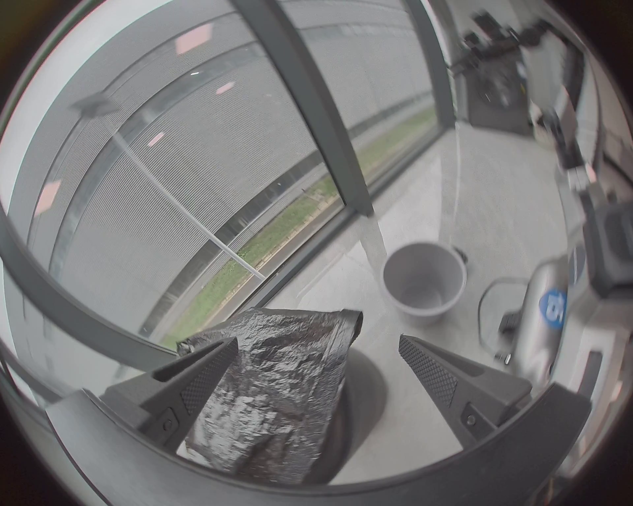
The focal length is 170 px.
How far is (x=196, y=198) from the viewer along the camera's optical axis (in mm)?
530

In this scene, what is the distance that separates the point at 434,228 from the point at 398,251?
1.316ft

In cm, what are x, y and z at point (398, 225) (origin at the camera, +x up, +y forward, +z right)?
(13.8, 80.8, 41.0)

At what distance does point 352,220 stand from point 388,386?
2.636 ft

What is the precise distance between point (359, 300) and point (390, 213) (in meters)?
0.503

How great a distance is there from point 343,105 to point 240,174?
60.4 centimetres

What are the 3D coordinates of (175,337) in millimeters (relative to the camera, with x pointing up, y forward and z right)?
(-455, 688, -759)

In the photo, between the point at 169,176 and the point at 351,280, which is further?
the point at 351,280

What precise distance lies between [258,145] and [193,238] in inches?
17.47

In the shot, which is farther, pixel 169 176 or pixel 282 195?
pixel 282 195

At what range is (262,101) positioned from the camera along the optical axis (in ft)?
1.629

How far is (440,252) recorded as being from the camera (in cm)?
41.3

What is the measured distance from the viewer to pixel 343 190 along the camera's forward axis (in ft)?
2.869

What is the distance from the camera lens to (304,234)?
92.3cm

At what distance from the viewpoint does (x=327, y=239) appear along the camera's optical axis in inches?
36.83

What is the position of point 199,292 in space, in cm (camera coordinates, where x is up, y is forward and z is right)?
(-18.5, 69.5, -55.0)

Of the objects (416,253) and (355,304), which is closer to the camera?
(416,253)

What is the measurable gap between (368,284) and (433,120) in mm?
1668

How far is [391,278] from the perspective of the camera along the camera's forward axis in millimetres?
529

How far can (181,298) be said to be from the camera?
645 mm

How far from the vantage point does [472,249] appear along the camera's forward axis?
0.571 m
